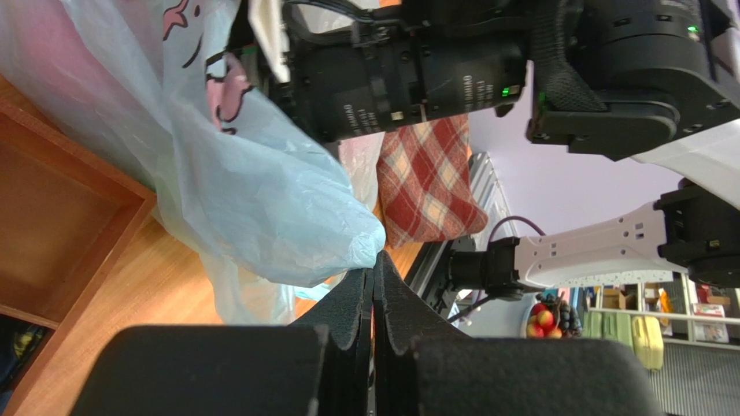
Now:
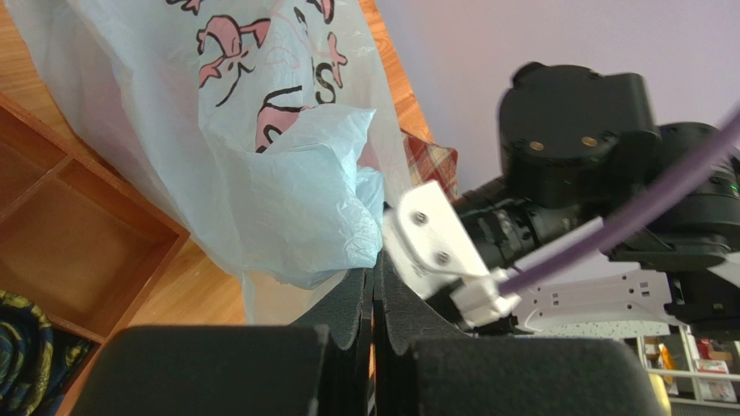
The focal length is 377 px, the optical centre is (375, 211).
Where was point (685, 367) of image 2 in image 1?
[682, 310]
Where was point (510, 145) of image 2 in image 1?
moved
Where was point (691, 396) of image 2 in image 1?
[684, 337]
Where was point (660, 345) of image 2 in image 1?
[660, 290]
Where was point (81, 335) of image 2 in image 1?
[31, 322]
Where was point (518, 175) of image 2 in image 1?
moved
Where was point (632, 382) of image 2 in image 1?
on the gripper
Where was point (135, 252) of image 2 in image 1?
[98, 217]
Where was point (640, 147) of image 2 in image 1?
moved
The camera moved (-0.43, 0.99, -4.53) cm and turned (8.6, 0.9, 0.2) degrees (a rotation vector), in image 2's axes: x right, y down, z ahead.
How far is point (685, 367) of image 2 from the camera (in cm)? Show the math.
Match in image 1: (682, 310)
Lens distortion: small
With the camera's turn undone = (682, 310) rotated by (-8.6, -0.9, -0.2) degrees = (688, 371)
Parallax in y = 371 − 367 = 4 px, too small to triangulate
Estimated depth ≈ 337.5 cm
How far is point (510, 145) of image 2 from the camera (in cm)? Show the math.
Match in image 1: it moved, so can't triangulate
Estimated depth ≈ 17.5 cm
